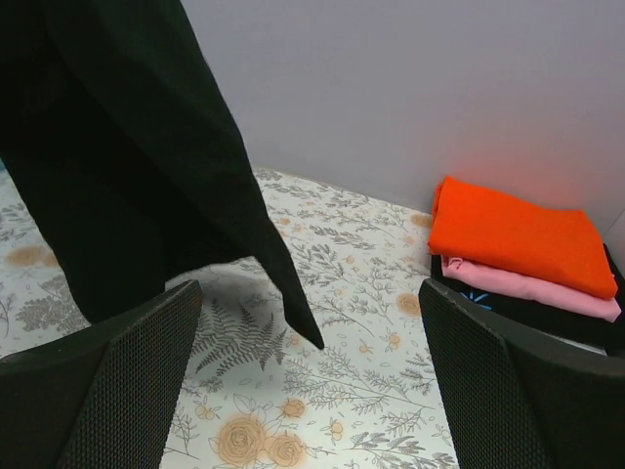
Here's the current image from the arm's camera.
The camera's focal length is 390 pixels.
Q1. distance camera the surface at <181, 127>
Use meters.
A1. 0.244 meters

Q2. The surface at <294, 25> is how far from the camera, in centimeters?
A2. 60.9 centimeters

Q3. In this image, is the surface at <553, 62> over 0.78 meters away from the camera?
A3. No

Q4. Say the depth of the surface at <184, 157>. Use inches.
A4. 9.8 inches

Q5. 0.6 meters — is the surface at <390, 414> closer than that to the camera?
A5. Yes

